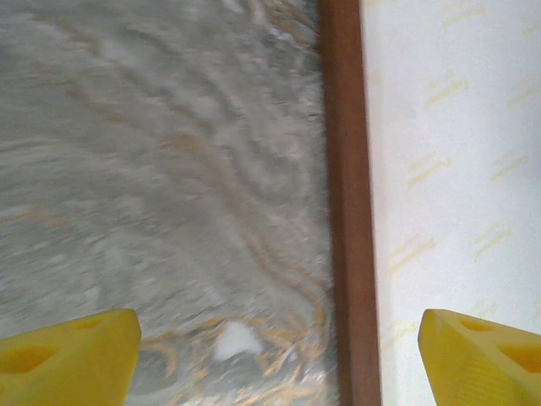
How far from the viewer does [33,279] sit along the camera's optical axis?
0.13 m

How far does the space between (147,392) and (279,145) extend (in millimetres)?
122

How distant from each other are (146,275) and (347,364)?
0.10 m

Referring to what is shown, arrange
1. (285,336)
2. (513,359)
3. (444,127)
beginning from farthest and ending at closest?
(444,127), (285,336), (513,359)

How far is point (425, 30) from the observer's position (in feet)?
0.58

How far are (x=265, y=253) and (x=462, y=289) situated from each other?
0.12 m

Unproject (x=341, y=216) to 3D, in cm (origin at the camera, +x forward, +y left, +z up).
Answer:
(15.5, -3.1, -0.6)

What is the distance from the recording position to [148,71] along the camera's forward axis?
5.39 inches

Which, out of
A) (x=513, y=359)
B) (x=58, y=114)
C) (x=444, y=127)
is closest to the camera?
(x=513, y=359)

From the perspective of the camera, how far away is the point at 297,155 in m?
0.16

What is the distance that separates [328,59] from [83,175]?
11.9 centimetres

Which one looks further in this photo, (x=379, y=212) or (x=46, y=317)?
(x=379, y=212)

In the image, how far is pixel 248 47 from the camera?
0.489ft

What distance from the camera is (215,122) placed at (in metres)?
0.14

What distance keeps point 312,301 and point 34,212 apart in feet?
0.40

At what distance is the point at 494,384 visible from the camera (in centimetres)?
6.3

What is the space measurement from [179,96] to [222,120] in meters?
0.02

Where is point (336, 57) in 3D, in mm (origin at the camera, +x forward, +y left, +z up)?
(154, -29, 68)

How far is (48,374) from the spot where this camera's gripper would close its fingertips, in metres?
0.05

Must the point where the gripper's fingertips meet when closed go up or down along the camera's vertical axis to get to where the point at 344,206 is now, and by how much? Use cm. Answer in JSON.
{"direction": "up", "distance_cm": 3.3}

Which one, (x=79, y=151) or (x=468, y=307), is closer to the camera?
(x=79, y=151)

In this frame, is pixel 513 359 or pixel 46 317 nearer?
pixel 513 359

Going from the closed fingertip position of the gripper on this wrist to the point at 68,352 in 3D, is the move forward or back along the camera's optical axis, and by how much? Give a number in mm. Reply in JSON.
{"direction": "back", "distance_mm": 27}

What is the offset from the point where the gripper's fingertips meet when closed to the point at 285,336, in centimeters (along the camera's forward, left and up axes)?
(6.3, -0.4, -2.7)

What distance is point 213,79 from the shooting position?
145mm

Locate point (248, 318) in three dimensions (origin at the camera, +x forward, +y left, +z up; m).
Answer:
(0.151, 0.012, -0.052)

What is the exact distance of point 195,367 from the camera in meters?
0.14
